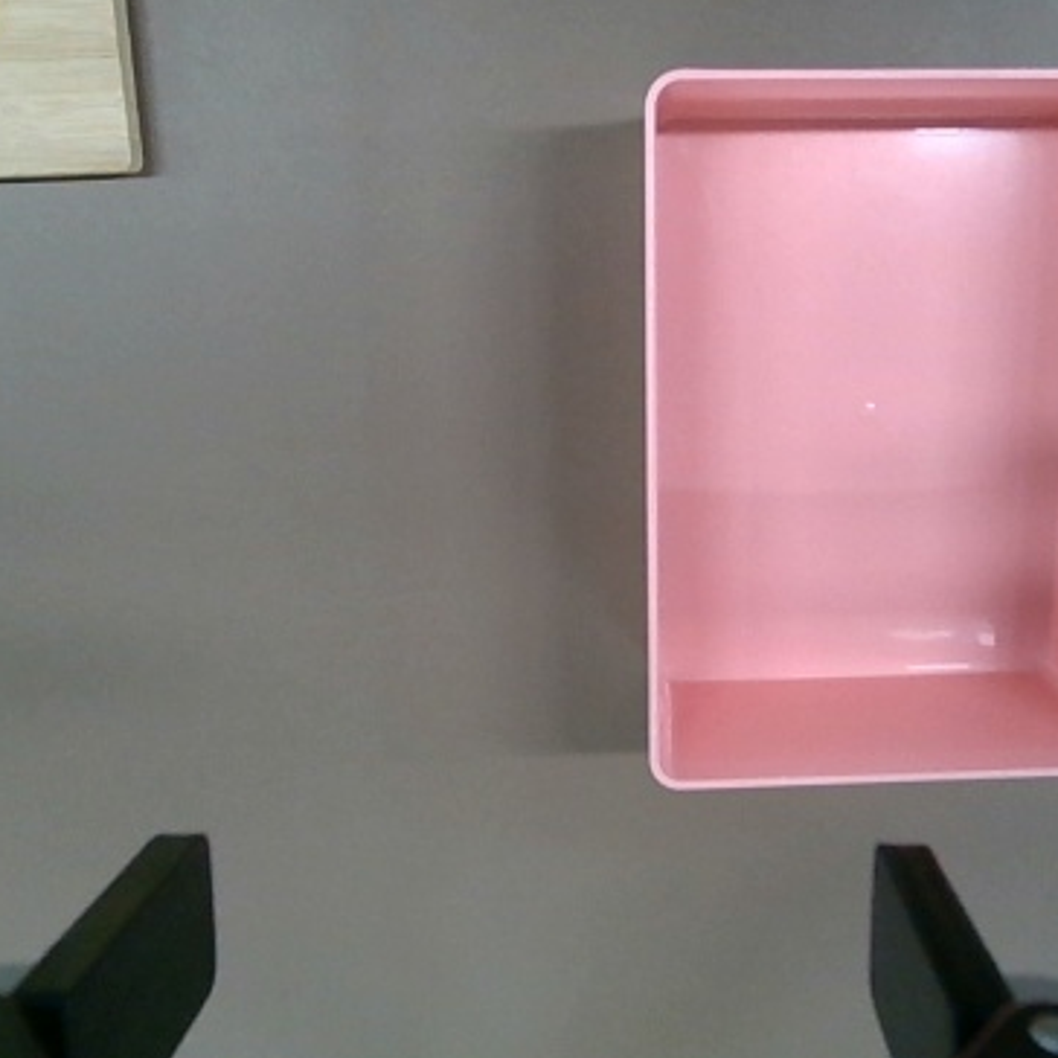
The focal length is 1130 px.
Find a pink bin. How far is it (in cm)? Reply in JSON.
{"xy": [925, 277], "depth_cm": 58.0}
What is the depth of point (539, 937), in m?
0.651
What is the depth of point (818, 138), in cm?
56.2
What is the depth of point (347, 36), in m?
0.543
